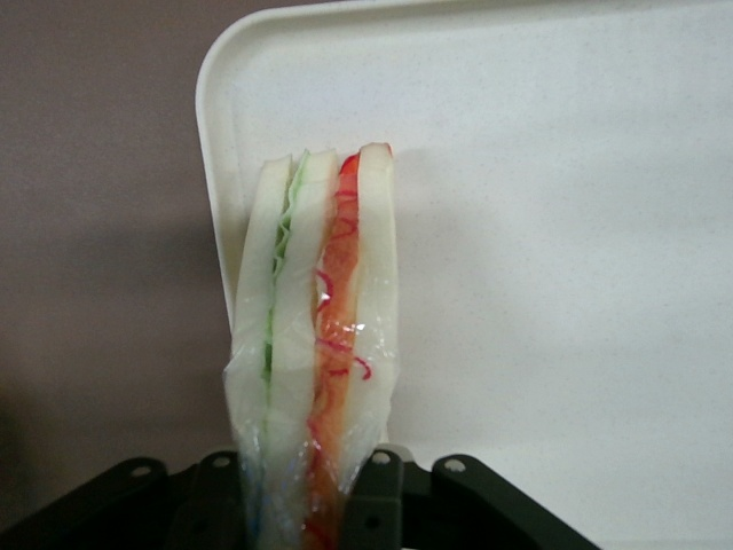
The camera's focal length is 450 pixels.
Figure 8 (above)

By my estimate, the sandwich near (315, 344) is 119 mm from the camera.
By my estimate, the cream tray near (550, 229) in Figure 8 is 187 mm from the camera.
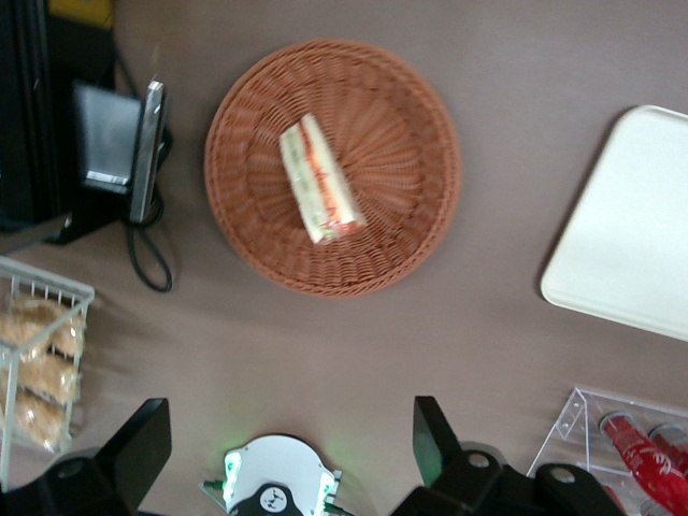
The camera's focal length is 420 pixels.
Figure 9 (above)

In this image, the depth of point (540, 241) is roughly 549 mm.
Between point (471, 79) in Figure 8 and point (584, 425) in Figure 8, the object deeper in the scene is point (584, 425) in Figure 8.
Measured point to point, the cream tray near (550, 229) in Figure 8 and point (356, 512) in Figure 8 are 143 mm apart.
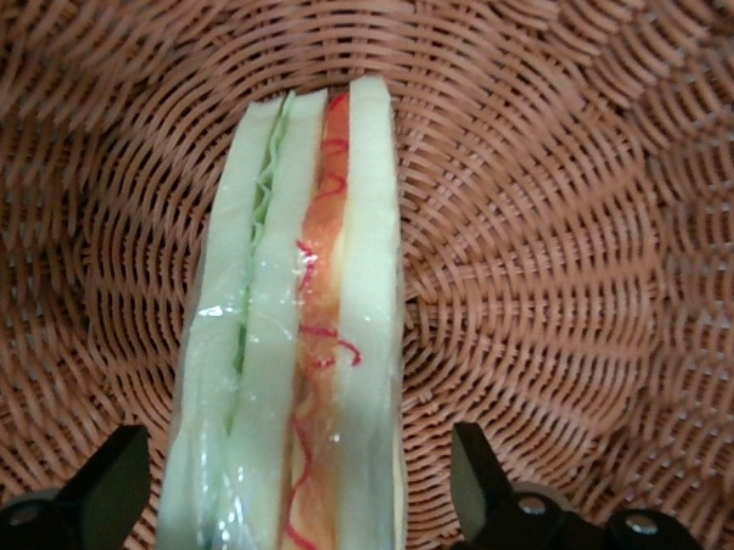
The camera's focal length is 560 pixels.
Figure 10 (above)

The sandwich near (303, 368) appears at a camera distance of 126 mm.
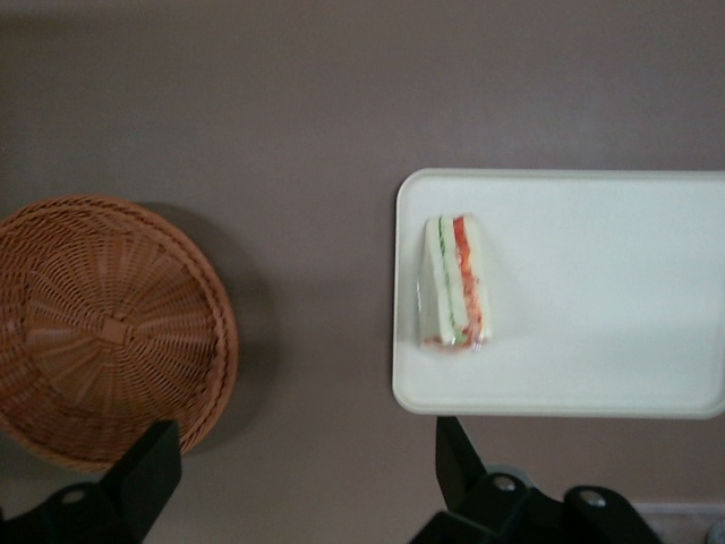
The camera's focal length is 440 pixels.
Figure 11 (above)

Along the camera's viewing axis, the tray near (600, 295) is 474 mm out.
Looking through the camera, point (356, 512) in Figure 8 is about 89 mm away.
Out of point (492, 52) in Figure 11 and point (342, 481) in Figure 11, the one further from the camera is point (342, 481) in Figure 11.
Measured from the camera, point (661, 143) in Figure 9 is 495 mm away.
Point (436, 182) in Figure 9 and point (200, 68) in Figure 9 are 312 mm apart.
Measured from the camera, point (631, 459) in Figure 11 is 502 mm away.
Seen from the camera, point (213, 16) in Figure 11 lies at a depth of 445 mm.
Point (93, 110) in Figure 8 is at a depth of 188 mm.
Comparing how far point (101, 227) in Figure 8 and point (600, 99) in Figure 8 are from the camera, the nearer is point (600, 99) in Figure 8.
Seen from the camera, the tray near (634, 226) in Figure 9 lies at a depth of 532 mm.
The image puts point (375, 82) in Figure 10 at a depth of 172 mm.
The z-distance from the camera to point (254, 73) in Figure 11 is 452 mm.
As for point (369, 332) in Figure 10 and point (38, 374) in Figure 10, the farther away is point (38, 374) in Figure 10.
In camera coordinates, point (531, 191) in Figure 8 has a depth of 183 mm.
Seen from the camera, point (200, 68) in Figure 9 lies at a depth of 494 mm.
